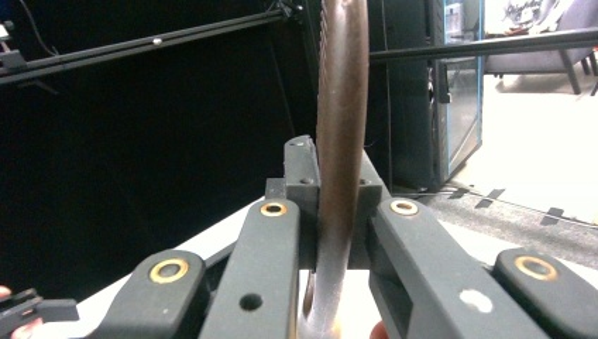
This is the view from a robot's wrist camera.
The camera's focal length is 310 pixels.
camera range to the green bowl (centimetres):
no green bowl in view
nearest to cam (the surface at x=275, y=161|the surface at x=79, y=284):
surface at x=79, y=284
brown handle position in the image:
x=342, y=141
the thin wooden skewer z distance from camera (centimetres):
thin wooden skewer not found
